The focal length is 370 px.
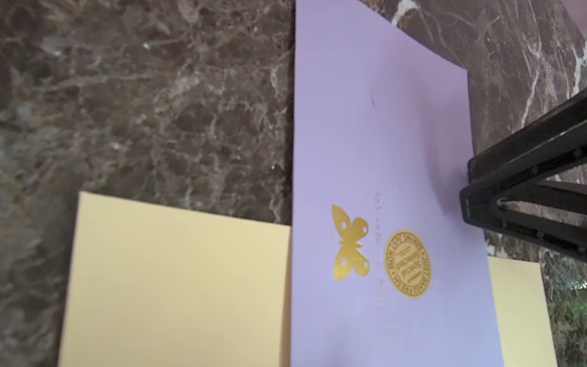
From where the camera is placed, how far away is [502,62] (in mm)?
241

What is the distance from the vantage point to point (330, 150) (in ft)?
0.470

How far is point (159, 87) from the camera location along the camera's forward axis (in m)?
0.122

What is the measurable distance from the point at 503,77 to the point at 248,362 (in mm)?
233

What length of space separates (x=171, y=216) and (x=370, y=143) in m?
0.084

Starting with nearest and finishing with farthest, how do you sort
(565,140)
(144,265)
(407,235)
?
(144,265), (565,140), (407,235)

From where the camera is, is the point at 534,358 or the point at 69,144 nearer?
the point at 69,144

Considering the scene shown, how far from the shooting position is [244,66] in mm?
139

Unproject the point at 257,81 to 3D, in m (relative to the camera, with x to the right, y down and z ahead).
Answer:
(-0.012, -0.033, 0.140)

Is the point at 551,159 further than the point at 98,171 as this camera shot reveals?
Yes

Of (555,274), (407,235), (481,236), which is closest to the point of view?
(407,235)

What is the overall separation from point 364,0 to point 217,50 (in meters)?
0.087

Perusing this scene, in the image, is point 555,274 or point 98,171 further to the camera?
point 555,274

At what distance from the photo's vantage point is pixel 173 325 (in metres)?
0.098

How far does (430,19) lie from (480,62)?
0.149 feet

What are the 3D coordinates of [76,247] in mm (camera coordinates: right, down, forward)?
(-51, 15, 95)

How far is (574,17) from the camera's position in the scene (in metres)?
0.423

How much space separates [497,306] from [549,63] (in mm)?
217

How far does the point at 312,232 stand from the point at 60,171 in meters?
0.071

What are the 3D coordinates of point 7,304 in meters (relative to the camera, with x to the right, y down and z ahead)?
(-0.062, 0.026, 0.088)

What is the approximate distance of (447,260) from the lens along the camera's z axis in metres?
0.155

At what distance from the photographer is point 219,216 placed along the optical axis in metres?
0.115

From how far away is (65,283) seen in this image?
9.4 cm
